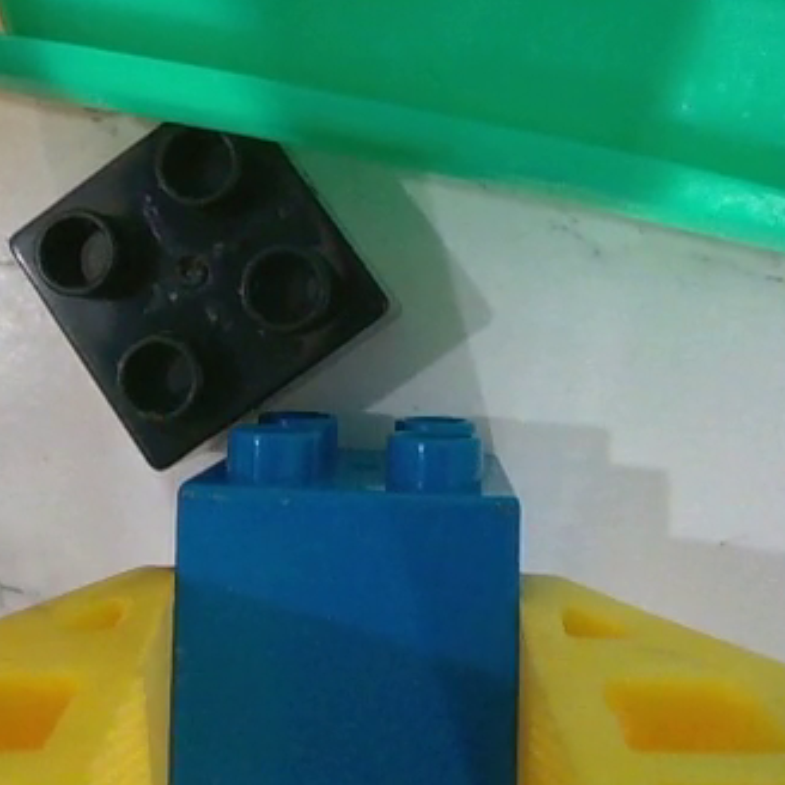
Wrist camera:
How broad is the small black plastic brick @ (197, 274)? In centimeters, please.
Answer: Best guess: 3.1 centimeters.
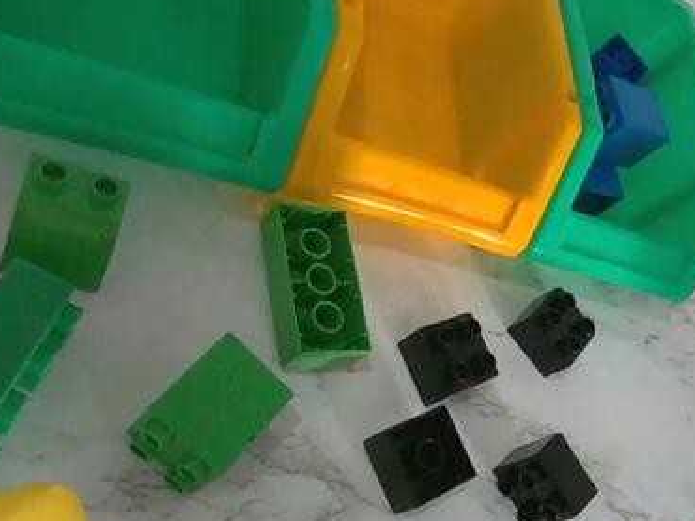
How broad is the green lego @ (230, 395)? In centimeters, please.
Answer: Best guess: 3.1 centimeters.
